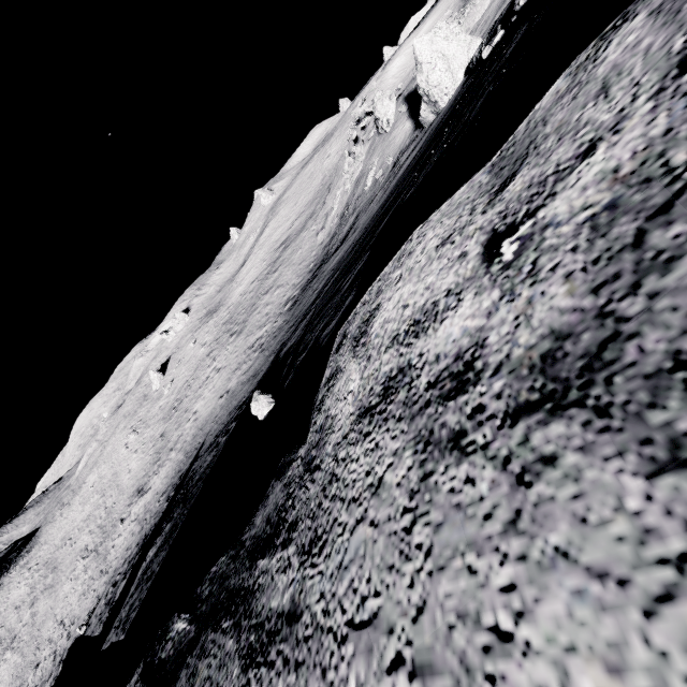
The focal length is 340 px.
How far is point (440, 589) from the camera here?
35.7 inches

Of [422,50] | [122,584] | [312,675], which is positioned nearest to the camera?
[312,675]

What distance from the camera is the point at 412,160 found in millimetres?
14719

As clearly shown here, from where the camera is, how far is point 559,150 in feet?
4.55

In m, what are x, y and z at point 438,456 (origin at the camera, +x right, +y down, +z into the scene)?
(0.32, 0.38, 1.14)

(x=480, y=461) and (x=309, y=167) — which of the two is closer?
(x=480, y=461)

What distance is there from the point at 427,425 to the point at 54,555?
66.7m

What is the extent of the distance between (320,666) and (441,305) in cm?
143

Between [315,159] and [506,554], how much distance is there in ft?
199

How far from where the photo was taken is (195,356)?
47219mm

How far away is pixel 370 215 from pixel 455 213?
17.4 metres

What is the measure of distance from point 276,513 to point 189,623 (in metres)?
1.23

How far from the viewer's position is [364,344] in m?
2.17

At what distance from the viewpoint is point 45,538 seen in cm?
5353

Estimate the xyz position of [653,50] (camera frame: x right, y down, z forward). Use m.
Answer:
(1.05, -0.99, 1.16)

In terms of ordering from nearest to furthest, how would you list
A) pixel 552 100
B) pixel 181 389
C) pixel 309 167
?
pixel 552 100
pixel 181 389
pixel 309 167

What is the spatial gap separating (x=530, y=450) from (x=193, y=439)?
101ft

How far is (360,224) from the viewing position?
67.2ft

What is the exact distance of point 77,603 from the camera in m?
31.9

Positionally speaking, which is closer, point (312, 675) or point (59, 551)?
point (312, 675)

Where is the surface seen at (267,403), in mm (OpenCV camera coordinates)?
(-1762, 1387, 7996)

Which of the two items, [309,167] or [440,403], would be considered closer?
[440,403]

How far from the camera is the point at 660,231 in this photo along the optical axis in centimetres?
87
